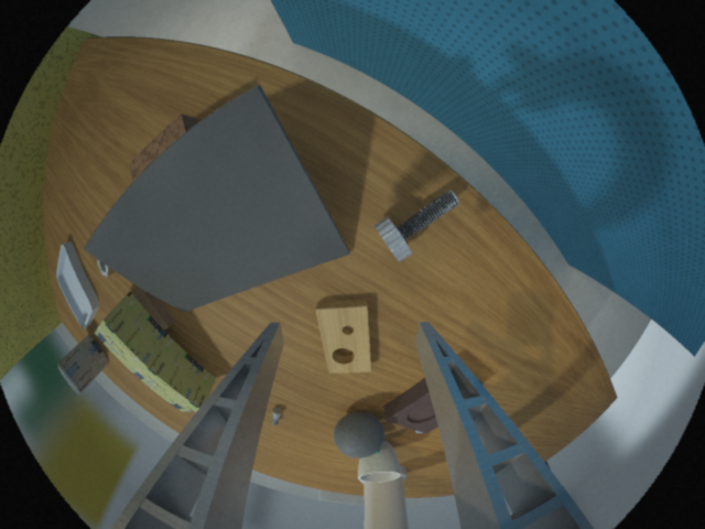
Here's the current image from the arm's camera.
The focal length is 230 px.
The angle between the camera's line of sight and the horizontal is 69°.
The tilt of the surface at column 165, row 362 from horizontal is 90°.
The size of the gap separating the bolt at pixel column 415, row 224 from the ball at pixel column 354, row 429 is 173 mm.
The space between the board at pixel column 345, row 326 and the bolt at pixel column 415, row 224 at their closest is 42 mm.
